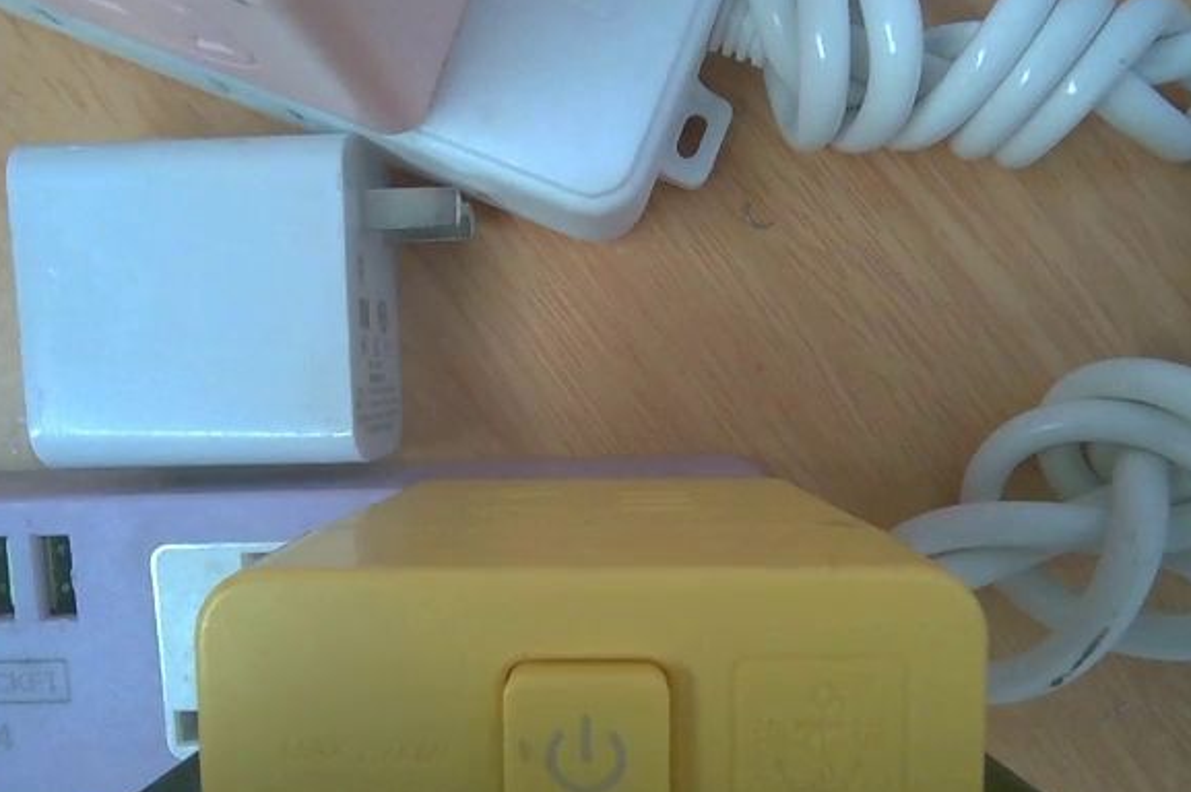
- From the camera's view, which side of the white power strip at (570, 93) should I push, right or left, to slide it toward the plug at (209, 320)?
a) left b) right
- b
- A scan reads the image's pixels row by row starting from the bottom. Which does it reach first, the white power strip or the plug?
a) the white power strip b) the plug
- b
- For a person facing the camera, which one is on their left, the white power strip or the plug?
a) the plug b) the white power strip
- b
